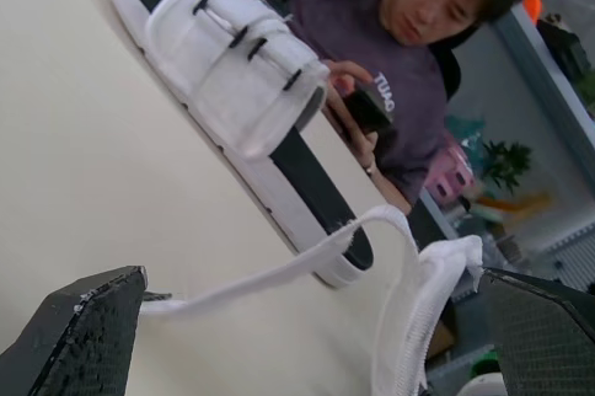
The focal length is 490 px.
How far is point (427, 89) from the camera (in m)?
1.036
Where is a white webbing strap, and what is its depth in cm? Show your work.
Location: (251, 83)
Edges: (188, 104), (279, 18)
Size in pixels = sqrt((279 - 188)^2 + (104 - 18)^2) = 125 px
Real size: about 7.9 cm
Distance = focal length * real size / size in pixels = 490 * 7.9 / 125 = 31.0 cm
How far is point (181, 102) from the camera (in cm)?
30.1
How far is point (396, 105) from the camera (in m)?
0.998
